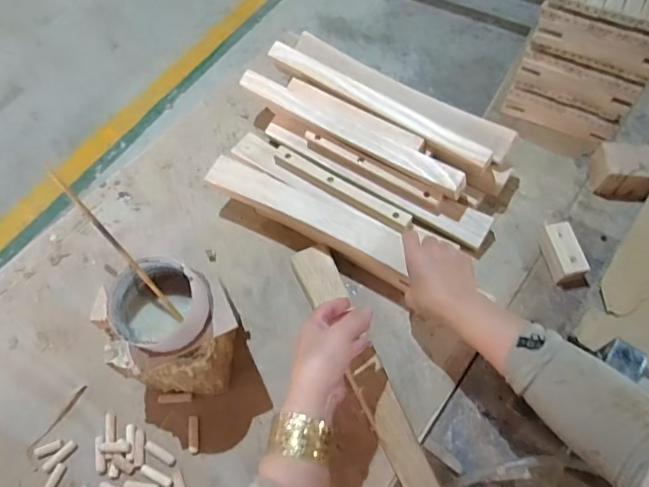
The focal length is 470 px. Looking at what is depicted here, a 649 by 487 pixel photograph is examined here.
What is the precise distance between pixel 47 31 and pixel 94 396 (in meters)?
2.364

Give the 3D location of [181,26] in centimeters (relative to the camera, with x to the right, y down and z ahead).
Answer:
(-69.5, -105.6, 226.5)

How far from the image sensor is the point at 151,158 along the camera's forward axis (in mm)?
769

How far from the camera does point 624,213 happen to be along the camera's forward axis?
2.240 feet

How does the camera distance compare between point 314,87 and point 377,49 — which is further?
point 377,49

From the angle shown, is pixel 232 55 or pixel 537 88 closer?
pixel 537 88

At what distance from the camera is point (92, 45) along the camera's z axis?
221.6cm

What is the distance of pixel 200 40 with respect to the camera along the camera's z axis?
7.192 feet

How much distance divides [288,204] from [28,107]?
1896 millimetres

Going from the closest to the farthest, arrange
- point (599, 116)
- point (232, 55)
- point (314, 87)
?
point (314, 87), point (599, 116), point (232, 55)

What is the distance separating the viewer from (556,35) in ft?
4.669

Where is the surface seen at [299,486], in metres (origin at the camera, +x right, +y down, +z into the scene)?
(-0.020, 0.191, 0.367)

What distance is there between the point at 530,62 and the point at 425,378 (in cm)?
137.6

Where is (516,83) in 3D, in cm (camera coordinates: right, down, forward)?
(68.3, -56.6, 165.0)

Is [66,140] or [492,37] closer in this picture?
[66,140]

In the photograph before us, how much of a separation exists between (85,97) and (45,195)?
52.4cm

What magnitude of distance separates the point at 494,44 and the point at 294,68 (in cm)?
186.6

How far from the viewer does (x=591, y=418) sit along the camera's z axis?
0.375 meters

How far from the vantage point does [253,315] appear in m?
0.629

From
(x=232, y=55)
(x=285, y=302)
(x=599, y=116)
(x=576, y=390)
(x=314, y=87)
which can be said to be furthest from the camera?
(x=232, y=55)

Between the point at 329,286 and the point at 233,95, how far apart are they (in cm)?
41.4

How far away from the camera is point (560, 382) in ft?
1.305

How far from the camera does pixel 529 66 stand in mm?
1579
